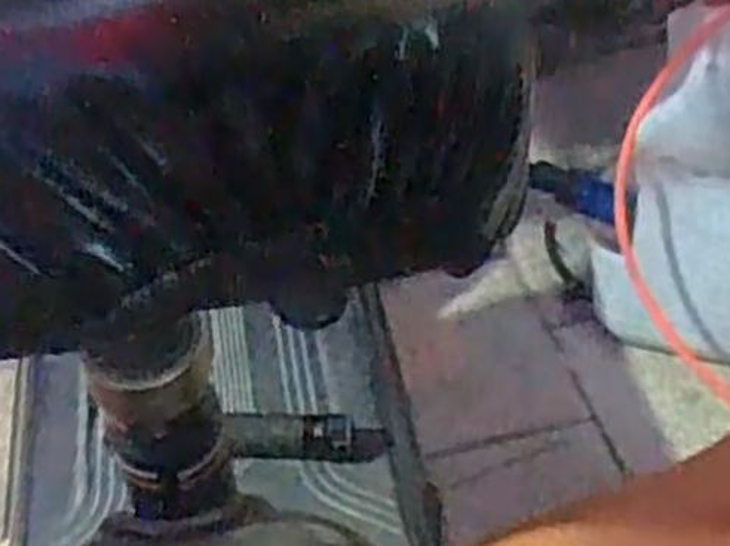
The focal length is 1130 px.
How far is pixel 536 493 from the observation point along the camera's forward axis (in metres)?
0.997

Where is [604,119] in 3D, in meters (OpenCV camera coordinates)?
(0.311, -0.200, 1.477)

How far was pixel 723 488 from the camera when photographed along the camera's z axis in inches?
11.82

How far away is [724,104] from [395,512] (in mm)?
478

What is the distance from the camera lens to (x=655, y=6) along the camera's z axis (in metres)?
1.460

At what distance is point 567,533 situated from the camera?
10.59 inches

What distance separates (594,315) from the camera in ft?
3.743

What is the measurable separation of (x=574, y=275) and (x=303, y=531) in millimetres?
802

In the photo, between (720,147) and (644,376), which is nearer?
(720,147)

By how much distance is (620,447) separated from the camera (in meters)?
1.040

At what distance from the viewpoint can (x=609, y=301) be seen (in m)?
1.104

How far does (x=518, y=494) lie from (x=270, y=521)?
0.590 m

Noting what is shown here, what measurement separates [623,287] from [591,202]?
0.094 metres

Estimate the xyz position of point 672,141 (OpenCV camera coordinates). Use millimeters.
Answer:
(254, -108, 940)

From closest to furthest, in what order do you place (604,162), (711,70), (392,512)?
(392,512), (711,70), (604,162)

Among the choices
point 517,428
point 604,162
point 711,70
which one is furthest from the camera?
point 604,162

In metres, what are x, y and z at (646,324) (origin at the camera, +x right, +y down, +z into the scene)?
(0.265, 0.048, 1.082)

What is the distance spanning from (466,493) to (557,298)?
0.840 feet

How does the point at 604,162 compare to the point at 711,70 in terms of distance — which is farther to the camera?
the point at 604,162

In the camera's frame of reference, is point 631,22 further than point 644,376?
Yes

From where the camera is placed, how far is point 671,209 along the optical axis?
99.0 centimetres

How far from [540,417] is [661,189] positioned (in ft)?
0.774

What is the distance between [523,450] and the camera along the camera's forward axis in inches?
40.36
